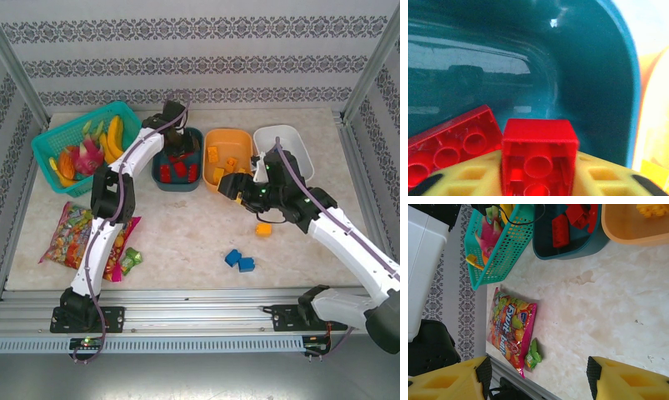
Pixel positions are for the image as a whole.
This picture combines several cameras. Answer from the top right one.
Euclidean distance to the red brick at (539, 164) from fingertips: 2.2 cm
